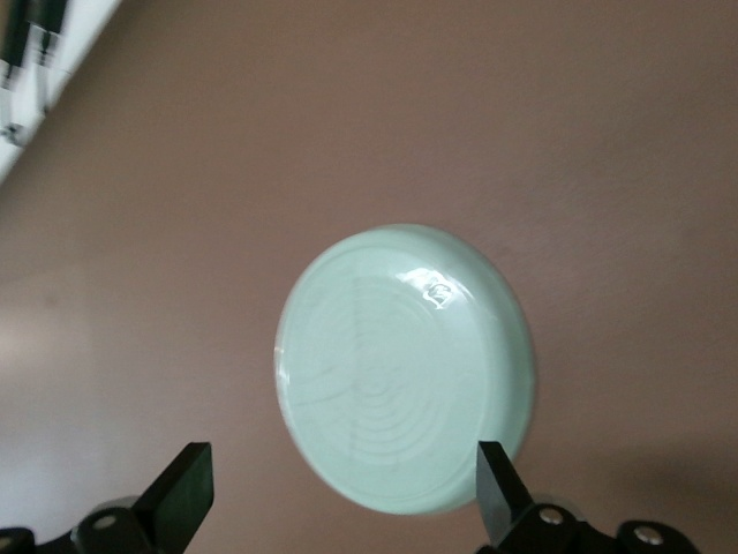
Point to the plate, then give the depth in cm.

(405, 369), 24.9 cm

